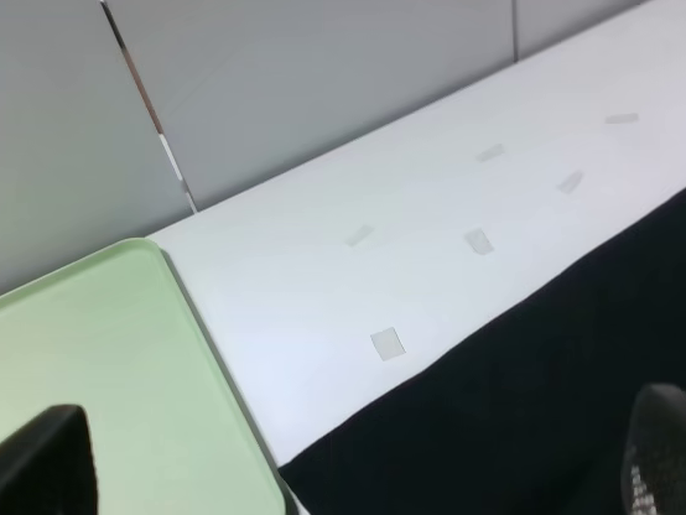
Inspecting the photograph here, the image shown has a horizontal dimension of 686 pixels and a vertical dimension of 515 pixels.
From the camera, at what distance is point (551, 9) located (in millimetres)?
849

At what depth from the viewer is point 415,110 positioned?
2.732 feet

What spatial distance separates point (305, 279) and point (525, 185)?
220 millimetres

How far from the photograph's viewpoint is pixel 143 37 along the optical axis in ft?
2.079

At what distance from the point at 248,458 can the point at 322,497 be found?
66mm

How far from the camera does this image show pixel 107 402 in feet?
1.951

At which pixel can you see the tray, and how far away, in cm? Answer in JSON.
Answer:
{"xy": [113, 375], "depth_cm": 61.4}

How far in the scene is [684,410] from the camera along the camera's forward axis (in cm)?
9.8

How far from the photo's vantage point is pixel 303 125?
770 mm

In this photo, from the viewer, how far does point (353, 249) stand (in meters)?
0.675

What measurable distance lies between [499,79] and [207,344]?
0.445m

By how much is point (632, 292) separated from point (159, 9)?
43.8 centimetres

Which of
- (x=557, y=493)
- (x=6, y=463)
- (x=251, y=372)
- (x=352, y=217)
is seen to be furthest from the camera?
(x=352, y=217)

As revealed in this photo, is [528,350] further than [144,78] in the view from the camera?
No

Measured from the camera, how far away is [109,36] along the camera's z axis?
617 millimetres

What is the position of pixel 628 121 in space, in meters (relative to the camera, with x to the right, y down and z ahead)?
(0.271, -0.129, 0.729)

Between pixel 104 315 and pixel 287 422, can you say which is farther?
pixel 104 315

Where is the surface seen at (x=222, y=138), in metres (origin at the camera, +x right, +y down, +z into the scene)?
(-0.118, -0.117, 0.733)
